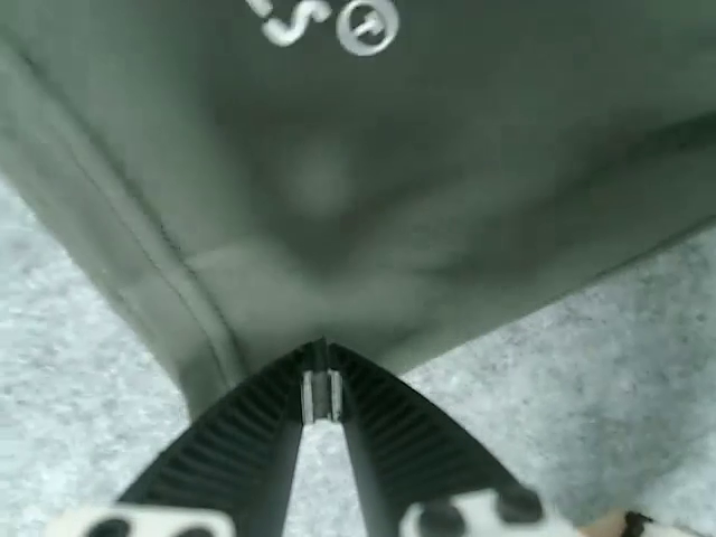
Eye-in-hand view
What is the direct line distance between the registered-mark symbol at (x=366, y=25) and the spot at pixel (x=262, y=408), in inches? 3.5 inches.
What's farther from the viewpoint: the spot at pixel (x=284, y=68) or the spot at pixel (x=557, y=309)? The spot at pixel (x=557, y=309).
What distance separates the registered-mark symbol at (x=366, y=25) from the camera, in inches? 4.6 inches.
What is the distance between the camera and the spot at pixel (x=262, y=408), in inches? 4.1 inches.
Tell me the distance from the viewpoint to the spot at pixel (x=544, y=71). Give it in inches. 5.0 inches.
please estimate depth for the spot at pixel (x=304, y=156)
Give it in inches. 5.2 inches.
